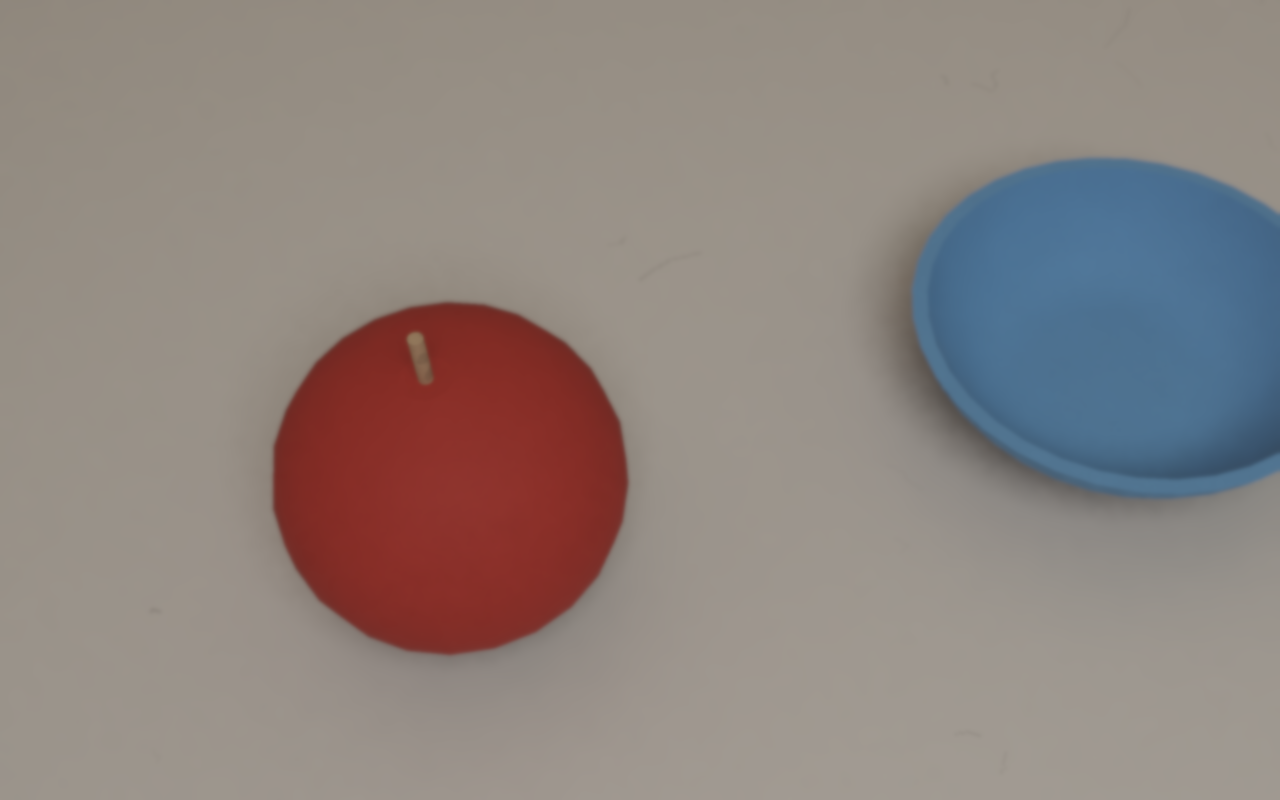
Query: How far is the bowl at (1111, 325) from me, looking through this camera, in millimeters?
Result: about 301 millimetres
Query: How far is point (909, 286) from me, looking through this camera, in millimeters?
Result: about 315 millimetres
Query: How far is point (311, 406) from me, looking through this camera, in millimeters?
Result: about 238 millimetres
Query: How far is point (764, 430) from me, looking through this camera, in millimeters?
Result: about 294 millimetres
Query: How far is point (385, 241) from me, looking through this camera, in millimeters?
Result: about 330 millimetres
